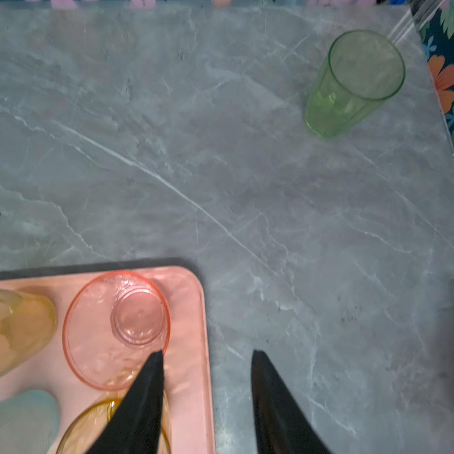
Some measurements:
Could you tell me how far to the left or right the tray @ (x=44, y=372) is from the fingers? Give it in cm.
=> left 17
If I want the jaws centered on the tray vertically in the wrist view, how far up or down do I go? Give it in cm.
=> down 17
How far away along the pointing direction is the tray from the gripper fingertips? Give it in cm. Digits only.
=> 11
